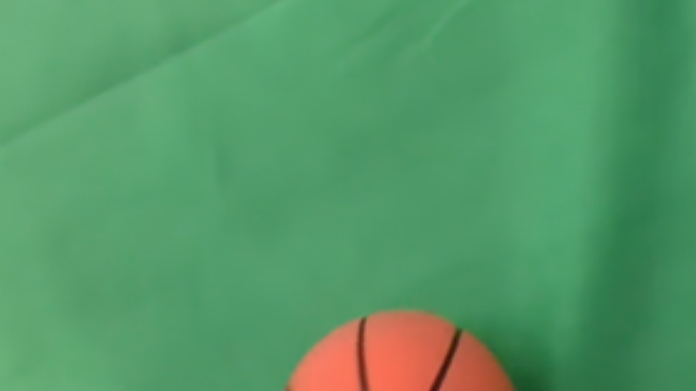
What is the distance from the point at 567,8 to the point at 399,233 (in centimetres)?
7.3

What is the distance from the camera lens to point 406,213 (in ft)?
0.945

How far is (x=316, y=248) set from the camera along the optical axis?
0.964 feet

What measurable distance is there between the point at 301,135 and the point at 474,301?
63 millimetres

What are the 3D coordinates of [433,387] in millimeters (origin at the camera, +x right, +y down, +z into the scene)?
(19, 42, 245)

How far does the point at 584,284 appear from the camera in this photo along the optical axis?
280 millimetres

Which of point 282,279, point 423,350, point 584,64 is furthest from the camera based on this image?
point 282,279

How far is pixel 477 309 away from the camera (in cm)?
28.6

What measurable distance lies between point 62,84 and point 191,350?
0.079m

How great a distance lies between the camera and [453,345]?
9.97 inches

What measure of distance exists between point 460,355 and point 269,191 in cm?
7.3

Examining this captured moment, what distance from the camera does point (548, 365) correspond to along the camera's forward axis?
11.16 inches

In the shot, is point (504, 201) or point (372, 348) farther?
point (504, 201)

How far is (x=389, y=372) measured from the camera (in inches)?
9.72

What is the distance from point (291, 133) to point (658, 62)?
0.097 meters

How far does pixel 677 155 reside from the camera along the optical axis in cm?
27.4

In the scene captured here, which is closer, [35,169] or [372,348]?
[372,348]

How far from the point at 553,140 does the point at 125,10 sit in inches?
4.66

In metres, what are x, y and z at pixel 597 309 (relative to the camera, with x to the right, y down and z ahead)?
(0.064, 0.029, 0.280)

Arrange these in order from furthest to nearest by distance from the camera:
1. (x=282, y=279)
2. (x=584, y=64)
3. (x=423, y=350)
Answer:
(x=282, y=279) > (x=584, y=64) > (x=423, y=350)

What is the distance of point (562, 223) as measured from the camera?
0.920 ft

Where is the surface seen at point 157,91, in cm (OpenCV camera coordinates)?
(-5.0, -2.8, 29.9)
